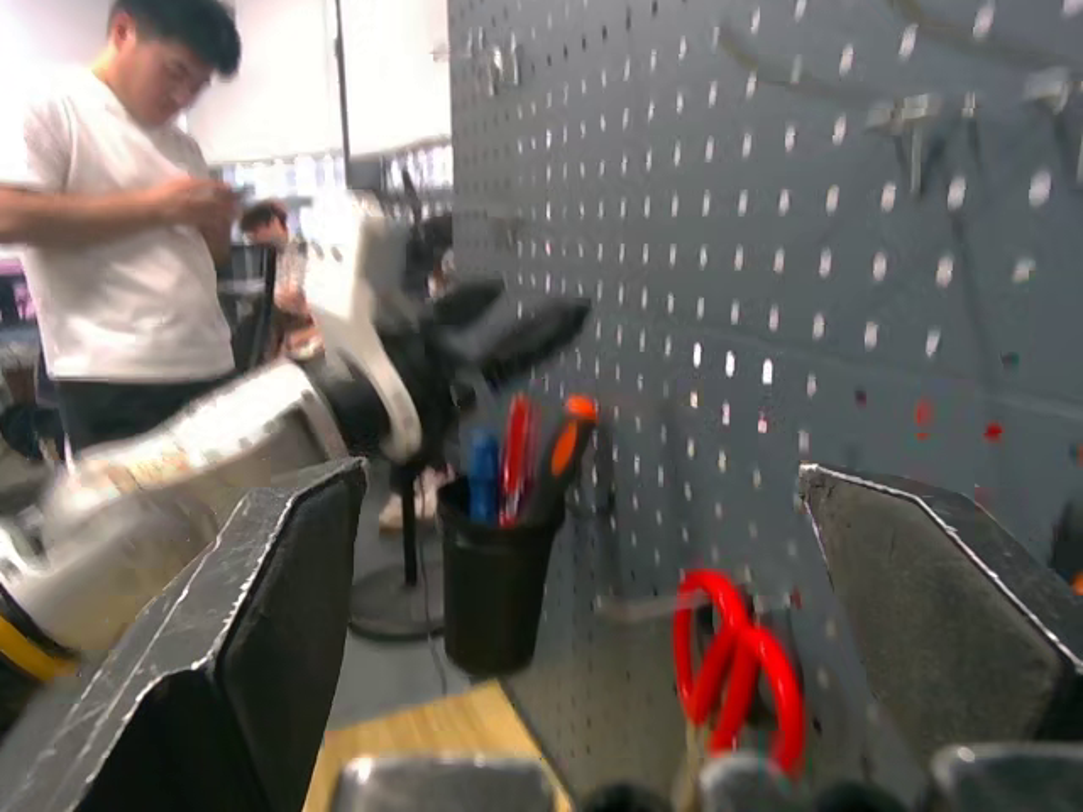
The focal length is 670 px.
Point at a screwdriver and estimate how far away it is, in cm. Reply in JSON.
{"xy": [562, 452], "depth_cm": 41.7}
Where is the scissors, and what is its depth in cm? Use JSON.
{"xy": [742, 647], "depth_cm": 30.2}
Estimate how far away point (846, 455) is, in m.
0.257
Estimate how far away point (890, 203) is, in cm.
23.3
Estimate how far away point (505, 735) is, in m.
0.581
